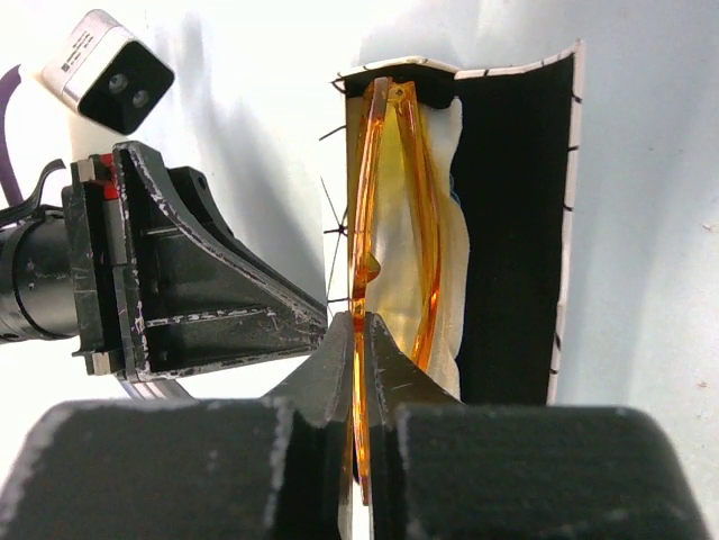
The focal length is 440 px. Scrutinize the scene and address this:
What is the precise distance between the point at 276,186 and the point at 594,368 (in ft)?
0.569

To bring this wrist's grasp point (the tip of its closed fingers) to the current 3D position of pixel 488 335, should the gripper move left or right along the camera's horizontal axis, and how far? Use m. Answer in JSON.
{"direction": "right", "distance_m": 0.040}

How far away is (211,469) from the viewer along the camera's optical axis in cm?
3.1

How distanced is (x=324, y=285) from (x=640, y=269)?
0.472 ft

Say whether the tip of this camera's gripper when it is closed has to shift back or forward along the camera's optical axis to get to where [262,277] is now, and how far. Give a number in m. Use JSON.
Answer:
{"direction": "forward", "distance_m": 0.046}

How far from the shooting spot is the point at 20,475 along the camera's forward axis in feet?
0.103

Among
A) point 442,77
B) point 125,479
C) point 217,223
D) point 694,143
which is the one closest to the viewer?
point 125,479

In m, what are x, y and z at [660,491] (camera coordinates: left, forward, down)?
(-0.020, 0.030, 0.015)

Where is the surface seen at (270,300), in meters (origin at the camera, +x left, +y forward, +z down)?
(0.042, 0.196, 0.012)

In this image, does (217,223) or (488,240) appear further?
(217,223)

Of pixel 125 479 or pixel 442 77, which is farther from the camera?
pixel 442 77

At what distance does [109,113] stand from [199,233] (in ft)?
0.266

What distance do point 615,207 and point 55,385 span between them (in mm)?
702

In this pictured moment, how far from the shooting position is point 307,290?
0.240 m

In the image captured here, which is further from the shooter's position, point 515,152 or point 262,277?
point 262,277

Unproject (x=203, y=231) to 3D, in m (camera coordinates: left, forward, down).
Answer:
(0.070, 0.191, -0.018)

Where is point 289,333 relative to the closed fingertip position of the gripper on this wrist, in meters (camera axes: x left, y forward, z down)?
(0.033, 0.048, 0.010)

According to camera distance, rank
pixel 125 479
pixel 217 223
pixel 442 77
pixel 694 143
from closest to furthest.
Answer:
1. pixel 125 479
2. pixel 694 143
3. pixel 442 77
4. pixel 217 223

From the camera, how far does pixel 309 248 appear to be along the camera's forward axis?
229 mm

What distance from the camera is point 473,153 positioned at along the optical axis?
0.434ft

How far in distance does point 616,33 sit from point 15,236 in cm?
24.3

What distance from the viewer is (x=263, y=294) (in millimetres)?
196

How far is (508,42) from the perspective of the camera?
5.21 inches

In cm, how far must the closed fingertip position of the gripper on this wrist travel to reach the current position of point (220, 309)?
7.7

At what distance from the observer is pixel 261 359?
0.645ft

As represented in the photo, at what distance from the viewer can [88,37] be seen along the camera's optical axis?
19.2cm
